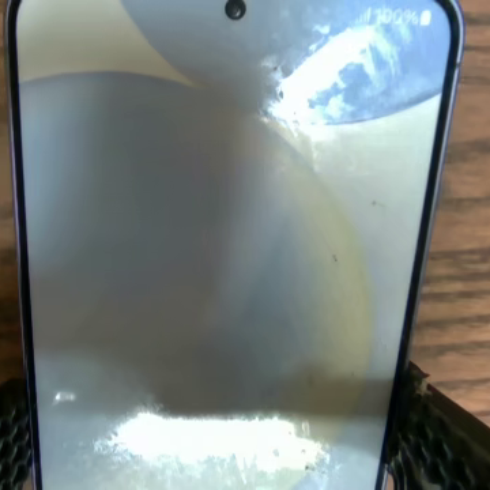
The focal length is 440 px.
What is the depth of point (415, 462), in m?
0.080
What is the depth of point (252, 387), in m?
0.086
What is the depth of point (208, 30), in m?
0.070
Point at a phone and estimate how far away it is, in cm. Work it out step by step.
Position in the image: (229, 127)
Opposite edges: (18, 245), (426, 245)
Size in pixels = 426 - 18 = 408 px
Physical size ≈ 7.4 cm
Distance = focal length · physical size / size in pixels = 440 · 7.4 / 408 = 8.0 cm
